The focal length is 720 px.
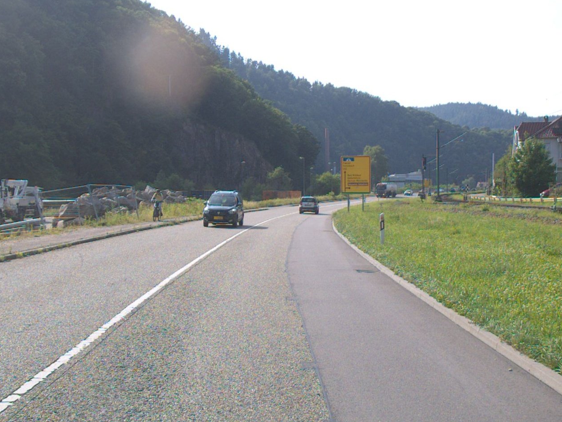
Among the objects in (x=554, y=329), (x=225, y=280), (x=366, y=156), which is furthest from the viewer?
(x=366, y=156)

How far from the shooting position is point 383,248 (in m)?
19.6

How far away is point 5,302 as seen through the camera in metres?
10.6

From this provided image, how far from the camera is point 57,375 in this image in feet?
21.0

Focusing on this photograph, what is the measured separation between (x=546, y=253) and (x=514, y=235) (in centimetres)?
635

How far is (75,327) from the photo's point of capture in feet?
28.7

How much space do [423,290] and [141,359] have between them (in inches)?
241

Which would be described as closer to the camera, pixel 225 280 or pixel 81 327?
pixel 81 327

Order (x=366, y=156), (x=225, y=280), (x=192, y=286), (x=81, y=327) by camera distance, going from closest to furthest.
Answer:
(x=81, y=327) < (x=192, y=286) < (x=225, y=280) < (x=366, y=156)

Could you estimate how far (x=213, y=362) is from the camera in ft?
23.1

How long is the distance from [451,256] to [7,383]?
36.5 feet

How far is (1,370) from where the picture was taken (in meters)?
6.48

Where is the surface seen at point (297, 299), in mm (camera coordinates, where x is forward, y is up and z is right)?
(11493, -1340, 259)

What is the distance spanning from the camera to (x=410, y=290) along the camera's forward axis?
1266 centimetres

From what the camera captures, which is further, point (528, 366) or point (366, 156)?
point (366, 156)

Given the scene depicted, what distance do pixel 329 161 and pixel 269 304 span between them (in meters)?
50.4

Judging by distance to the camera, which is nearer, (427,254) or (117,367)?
(117,367)

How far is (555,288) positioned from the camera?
1062cm

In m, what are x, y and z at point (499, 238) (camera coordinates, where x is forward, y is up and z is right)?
(21.76, -0.77, 6.57)

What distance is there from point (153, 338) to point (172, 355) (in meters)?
0.94

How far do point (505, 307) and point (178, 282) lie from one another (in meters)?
6.48

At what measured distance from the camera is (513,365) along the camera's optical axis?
7.00 m

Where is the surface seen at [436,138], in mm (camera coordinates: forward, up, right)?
(78532, 7520, 16892)
